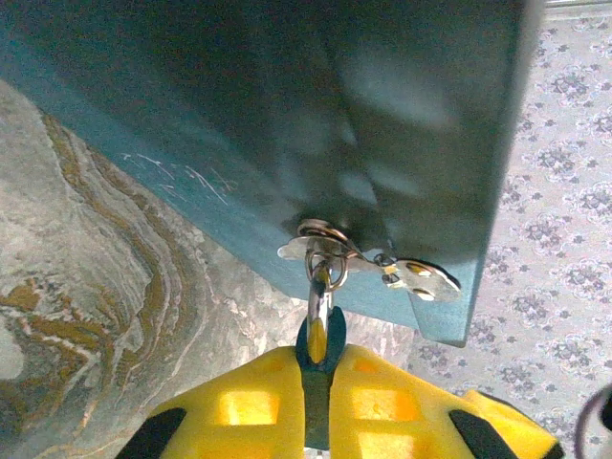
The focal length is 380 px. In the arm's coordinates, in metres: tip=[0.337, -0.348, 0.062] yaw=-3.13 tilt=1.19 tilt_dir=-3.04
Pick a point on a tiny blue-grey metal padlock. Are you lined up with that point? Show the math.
Tiny blue-grey metal padlock: pixel (320, 342)
Where the gripper would land, going straight down: (176, 329)
Gap right in the picture ≈ 0.000 m
Gap up in the picture ≈ 0.009 m, after correcting for the viewing angle (in raw pixels, the point is below the landing spot)
Picture right, in the arm's axes = (cos(yaw), sin(yaw)) = (cos(-3.13), sin(-3.13)) = (-1.000, -0.012)
Picture up, in the arm's axes = (-sin(yaw), cos(yaw)) = (0.012, -1.000)
Move = gap right * picture right + gap up * picture up = 0.000 * (-1.000, -0.012) + 0.009 * (0.012, -1.000) = (0.000, -0.009) m
Goal = tip + move = (0.337, -0.348) + (0.000, -0.009) = (0.337, -0.357) m
Distance to move = sqrt(0.000^2 + (-0.009)^2) = 0.009 m
Lined up (within 0.02 m)? 0.009 < 0.02, so yes
